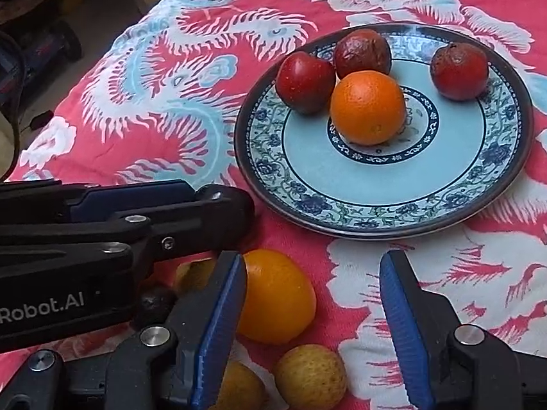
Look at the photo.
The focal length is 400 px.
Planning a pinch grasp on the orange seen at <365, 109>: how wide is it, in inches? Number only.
1.3

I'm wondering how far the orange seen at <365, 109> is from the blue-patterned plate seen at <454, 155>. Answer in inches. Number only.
1.9

